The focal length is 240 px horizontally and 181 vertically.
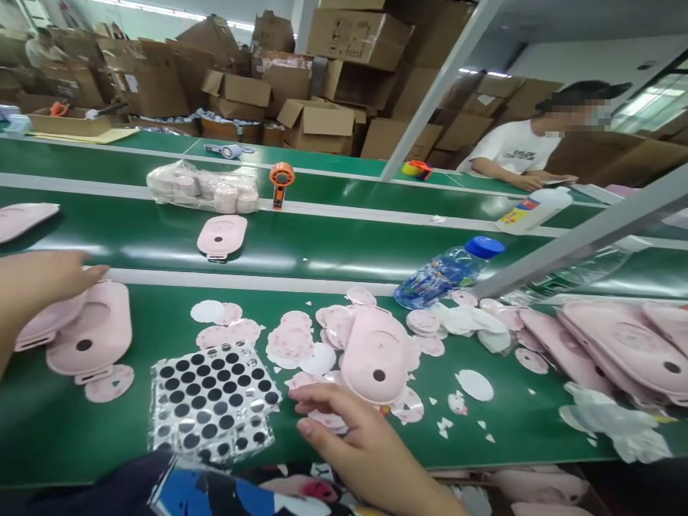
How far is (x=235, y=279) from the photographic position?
434mm

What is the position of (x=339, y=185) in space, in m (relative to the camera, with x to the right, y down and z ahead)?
(-0.057, -0.809, 2.055)

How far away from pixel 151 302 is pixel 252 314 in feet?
0.554

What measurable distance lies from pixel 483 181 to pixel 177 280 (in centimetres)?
159.1

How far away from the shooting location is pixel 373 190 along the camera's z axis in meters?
2.023

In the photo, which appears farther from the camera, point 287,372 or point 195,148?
point 195,148

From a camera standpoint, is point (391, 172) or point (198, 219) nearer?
point (198, 219)

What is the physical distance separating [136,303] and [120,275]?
0.100 meters

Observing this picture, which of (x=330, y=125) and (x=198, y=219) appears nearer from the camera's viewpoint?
(x=198, y=219)

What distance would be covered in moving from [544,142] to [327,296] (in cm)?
175.5

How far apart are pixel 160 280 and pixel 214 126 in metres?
2.083

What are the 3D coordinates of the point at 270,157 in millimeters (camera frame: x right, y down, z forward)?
(-334, -607, 1051)

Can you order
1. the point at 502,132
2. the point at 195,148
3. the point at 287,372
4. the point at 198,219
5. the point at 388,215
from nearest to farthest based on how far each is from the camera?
the point at 287,372, the point at 198,219, the point at 388,215, the point at 195,148, the point at 502,132

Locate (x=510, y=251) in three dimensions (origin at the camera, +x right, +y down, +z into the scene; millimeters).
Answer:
(614, -30, 1070)

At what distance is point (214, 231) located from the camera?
47.2 centimetres

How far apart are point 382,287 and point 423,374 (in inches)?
7.92

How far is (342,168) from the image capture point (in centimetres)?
120.3

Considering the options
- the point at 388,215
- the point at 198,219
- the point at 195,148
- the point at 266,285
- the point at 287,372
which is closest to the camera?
the point at 287,372

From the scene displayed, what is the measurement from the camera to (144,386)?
0.257 m

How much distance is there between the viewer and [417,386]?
1.243 ft

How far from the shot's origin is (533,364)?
19.43 inches

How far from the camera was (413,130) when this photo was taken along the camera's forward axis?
35.13 inches

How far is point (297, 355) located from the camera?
34.9 centimetres
